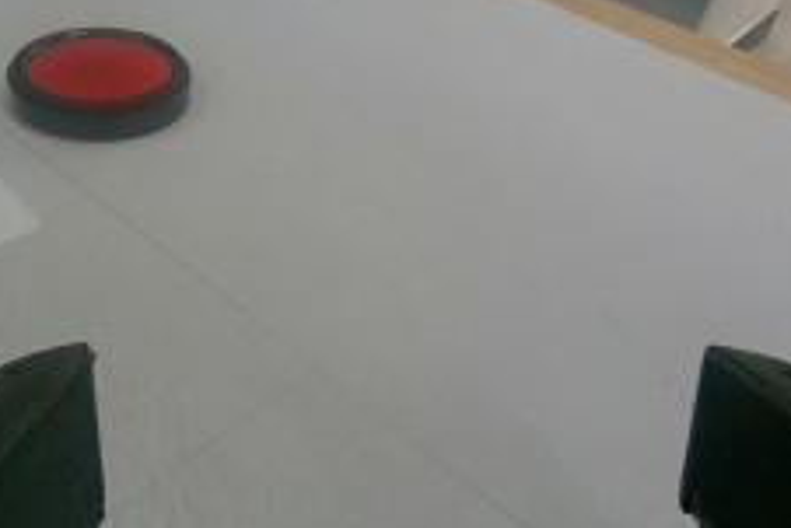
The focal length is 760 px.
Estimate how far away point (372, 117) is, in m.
0.311
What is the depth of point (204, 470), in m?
0.185
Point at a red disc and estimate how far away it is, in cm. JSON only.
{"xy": [85, 68], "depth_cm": 29.5}
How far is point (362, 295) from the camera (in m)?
0.234
